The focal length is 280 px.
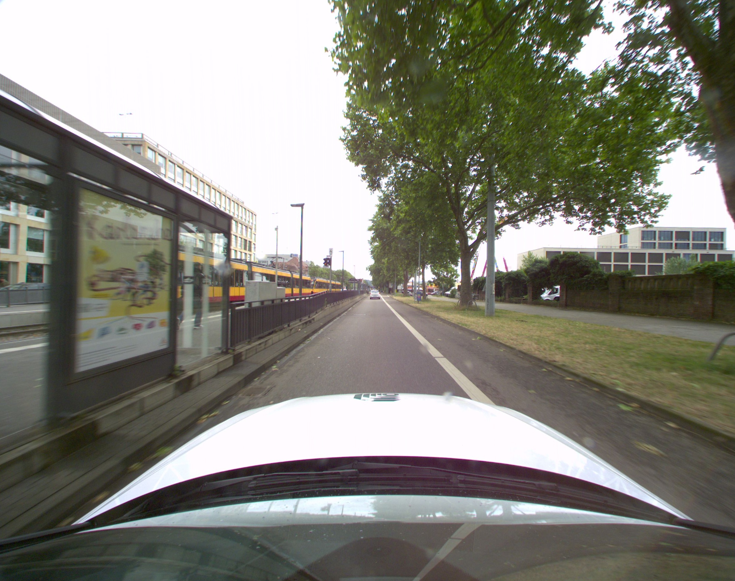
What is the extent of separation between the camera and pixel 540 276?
25.9 meters

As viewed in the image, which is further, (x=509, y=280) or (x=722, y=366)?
(x=509, y=280)

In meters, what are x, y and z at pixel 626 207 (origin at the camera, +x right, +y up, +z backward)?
(16.55, 5.23, -17.96)

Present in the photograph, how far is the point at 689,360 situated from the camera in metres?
5.18

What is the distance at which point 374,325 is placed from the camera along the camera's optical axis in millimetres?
12090

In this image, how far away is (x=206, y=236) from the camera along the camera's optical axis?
4620 millimetres

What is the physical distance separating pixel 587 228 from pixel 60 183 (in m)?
24.3

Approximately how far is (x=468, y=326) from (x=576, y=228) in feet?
48.7

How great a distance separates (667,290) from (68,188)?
864 inches

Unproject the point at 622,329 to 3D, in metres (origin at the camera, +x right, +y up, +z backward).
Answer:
(9.12, -1.46, -10.02)

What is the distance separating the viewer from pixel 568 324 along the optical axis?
1146 cm

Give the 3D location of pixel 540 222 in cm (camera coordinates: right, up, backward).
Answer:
(1290, 505, -2121)

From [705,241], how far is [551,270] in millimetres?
96953

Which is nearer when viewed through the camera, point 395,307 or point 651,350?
point 651,350

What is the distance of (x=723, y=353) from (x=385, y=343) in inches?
262

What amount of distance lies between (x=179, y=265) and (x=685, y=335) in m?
13.9

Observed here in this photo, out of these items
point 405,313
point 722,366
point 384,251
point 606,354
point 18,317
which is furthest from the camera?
point 384,251

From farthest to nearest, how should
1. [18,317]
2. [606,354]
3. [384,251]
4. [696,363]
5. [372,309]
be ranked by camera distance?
[384,251] → [372,309] → [18,317] → [606,354] → [696,363]

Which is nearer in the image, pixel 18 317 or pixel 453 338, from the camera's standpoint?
pixel 453 338

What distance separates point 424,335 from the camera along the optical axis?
918 centimetres

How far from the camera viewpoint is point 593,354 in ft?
19.7

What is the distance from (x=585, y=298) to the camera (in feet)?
66.2

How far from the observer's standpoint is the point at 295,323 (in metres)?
9.73
